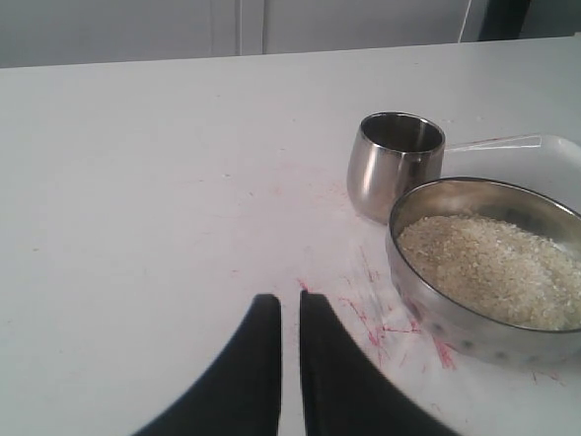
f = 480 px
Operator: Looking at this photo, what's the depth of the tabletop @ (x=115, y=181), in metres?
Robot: 0.501 metres.
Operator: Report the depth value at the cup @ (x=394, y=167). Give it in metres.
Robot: 0.427 metres.
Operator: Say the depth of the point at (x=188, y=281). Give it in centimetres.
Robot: 40.0 centimetres.
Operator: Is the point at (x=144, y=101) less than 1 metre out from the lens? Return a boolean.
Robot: True
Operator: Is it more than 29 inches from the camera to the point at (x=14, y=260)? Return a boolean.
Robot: False
